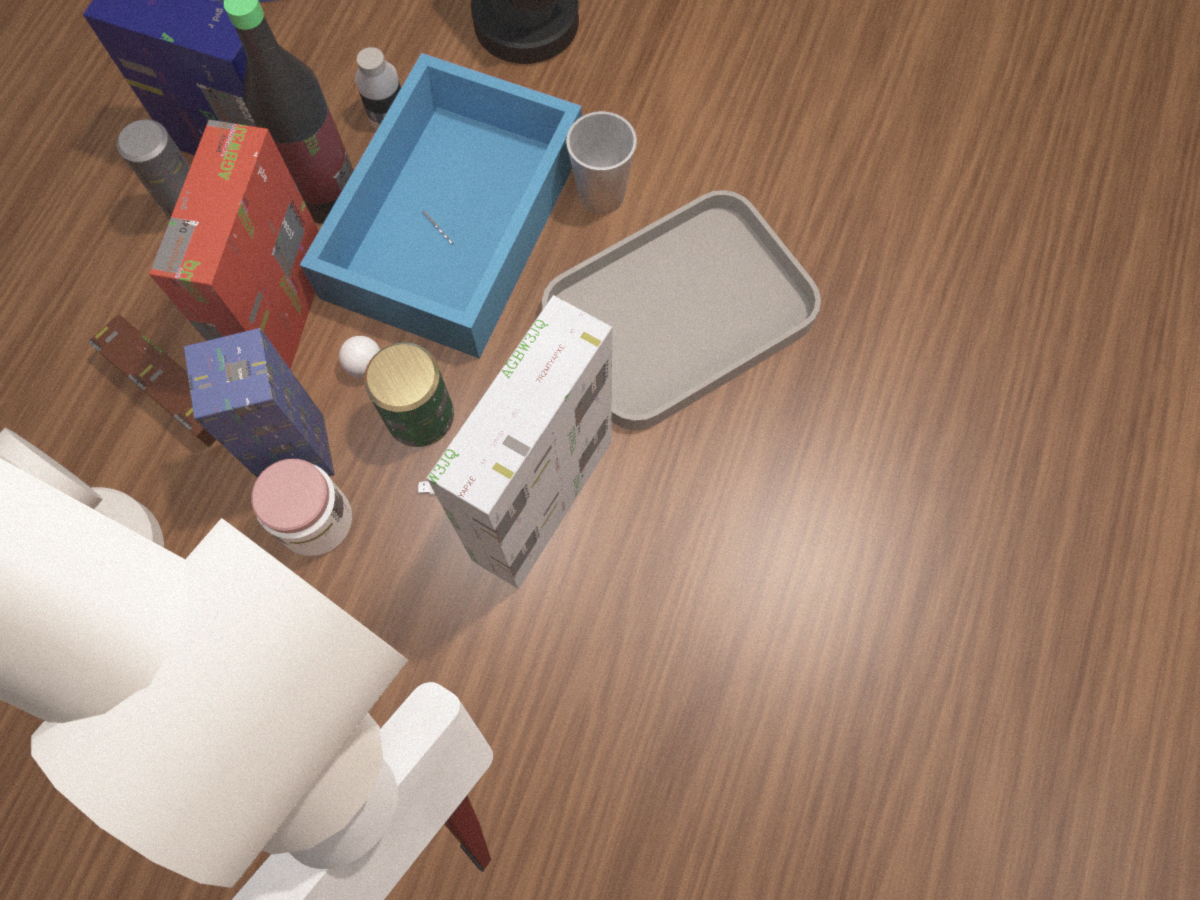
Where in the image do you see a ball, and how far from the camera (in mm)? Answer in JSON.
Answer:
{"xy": [357, 354], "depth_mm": 1058}

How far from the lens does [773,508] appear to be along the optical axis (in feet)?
3.422

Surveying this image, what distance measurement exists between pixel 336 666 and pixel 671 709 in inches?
24.94

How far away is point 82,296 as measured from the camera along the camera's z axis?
1.133m

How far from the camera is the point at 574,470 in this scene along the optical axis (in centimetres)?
96.4

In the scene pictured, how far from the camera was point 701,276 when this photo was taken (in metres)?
1.133

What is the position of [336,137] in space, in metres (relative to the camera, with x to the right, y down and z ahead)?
(-0.282, -0.335, 1.068)

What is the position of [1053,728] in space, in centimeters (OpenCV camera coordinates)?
(44.0, 27.0, 96.6)

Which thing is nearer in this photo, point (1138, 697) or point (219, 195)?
point (219, 195)

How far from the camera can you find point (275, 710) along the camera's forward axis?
377mm

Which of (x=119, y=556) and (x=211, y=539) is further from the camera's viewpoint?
(x=211, y=539)

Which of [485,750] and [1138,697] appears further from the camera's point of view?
[1138,697]

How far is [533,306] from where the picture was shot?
3.690 feet

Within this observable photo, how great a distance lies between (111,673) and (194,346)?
568mm

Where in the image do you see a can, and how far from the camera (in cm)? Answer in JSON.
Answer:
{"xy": [409, 394], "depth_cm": 97.0}

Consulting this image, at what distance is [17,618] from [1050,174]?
1.173 meters

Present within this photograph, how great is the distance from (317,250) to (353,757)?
74.4 cm

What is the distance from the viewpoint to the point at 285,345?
1.074 m

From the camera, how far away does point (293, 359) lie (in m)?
1.102
